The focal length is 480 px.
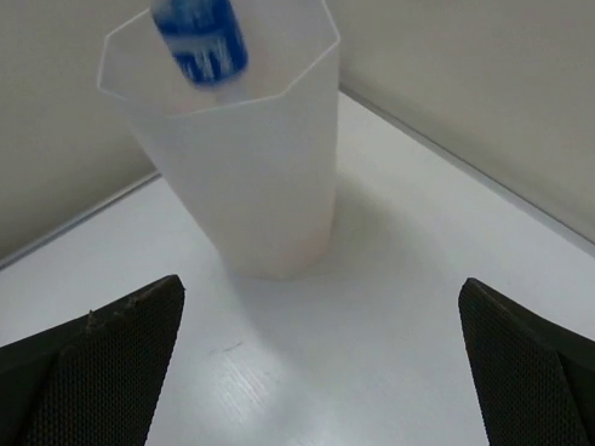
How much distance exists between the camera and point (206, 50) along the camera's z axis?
15.88 inches

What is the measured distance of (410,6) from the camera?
611mm

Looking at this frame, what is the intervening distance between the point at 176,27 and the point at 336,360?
366 millimetres

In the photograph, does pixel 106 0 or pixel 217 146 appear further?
pixel 106 0

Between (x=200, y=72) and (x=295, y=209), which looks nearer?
(x=200, y=72)

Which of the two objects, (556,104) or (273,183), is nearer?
(273,183)

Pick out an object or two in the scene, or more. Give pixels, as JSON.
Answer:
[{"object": "clear bottle", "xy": [200, 32]}]

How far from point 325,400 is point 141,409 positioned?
0.41 meters

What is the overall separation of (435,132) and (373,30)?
0.18m

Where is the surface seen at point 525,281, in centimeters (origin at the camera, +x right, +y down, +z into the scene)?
(27.3, 7.1, 54.7)

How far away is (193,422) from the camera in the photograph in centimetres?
50.9

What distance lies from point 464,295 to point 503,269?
0.47 m

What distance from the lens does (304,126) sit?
420 mm

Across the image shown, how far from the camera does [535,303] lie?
0.53 meters

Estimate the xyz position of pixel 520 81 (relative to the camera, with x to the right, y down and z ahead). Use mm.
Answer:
(260, -165, 535)

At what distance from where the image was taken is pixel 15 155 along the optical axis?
0.67 m

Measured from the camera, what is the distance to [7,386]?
0.251 ft

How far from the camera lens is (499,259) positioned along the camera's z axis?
0.57m
